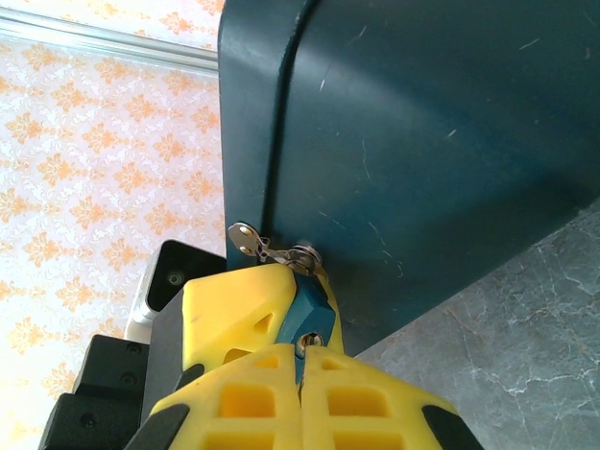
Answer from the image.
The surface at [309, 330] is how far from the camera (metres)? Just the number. 0.105
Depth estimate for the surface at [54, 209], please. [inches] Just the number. 25.9
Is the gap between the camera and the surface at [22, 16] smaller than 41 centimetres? no
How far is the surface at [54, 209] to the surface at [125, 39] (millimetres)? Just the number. 347
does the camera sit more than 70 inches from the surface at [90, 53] no
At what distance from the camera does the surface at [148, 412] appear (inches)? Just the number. 4.5
